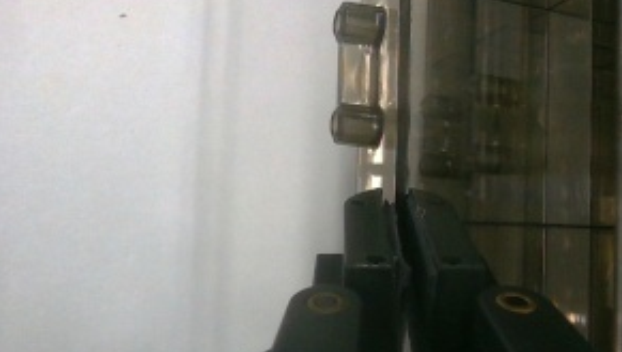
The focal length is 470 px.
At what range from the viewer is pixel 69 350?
17.2 centimetres

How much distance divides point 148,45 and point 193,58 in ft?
0.055

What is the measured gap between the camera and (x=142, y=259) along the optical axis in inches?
7.11

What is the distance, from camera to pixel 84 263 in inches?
6.92

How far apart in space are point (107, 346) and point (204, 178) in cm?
7.2

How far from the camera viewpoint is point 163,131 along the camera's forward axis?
18.7 cm

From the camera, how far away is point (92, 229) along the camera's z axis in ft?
0.582

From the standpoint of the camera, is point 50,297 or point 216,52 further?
point 216,52

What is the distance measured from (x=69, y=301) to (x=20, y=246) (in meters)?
0.026

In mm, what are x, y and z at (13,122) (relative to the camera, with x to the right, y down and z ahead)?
(-105, -19, 174)

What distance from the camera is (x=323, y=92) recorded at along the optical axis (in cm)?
20.4

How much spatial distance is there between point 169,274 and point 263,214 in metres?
0.043

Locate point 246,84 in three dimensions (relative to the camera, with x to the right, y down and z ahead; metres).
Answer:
(-0.026, -0.037, 0.196)

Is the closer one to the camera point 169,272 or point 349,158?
point 169,272

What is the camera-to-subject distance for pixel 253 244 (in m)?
0.192

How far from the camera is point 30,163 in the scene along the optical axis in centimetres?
17.4

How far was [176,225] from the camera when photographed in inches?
7.28

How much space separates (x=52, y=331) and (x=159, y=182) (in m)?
0.065

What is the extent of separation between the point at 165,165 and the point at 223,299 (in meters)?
0.058

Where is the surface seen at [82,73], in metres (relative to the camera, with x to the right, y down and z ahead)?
(-0.084, -0.038, 0.181)

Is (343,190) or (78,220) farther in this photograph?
(343,190)
